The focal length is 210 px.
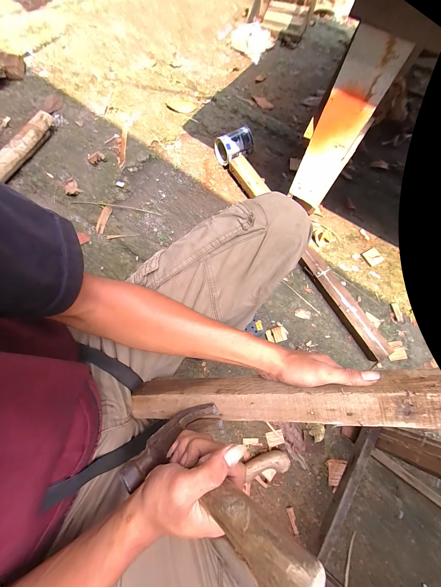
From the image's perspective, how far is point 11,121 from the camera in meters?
0.939

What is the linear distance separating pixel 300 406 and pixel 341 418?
0.152 feet

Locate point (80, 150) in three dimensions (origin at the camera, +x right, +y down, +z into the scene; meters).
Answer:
(-0.600, -0.613, 0.918)

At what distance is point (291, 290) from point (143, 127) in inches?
38.44

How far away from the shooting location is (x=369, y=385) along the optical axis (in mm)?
250

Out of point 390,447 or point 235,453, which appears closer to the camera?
point 235,453

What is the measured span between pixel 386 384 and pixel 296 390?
0.102 m

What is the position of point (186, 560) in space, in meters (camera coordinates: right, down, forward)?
(-0.043, 0.337, 0.269)

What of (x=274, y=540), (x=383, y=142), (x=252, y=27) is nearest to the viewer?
(x=274, y=540)

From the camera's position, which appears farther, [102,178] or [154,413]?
[102,178]

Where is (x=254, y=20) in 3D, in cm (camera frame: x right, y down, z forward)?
(20.7, -167.0, 130.8)

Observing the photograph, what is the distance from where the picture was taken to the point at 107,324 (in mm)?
255

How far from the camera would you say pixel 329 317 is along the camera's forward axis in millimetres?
733

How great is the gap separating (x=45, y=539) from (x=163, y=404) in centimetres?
17.8

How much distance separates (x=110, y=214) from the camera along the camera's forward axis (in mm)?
818

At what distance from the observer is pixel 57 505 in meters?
0.243

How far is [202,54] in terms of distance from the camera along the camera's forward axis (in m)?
1.195

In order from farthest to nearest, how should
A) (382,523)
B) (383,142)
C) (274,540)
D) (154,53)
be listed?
(154,53)
(383,142)
(382,523)
(274,540)

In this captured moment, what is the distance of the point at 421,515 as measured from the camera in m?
0.583

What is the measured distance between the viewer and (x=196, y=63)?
1.197 meters

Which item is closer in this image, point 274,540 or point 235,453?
point 274,540

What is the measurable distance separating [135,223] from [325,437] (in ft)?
3.173

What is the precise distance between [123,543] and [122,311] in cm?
21.6
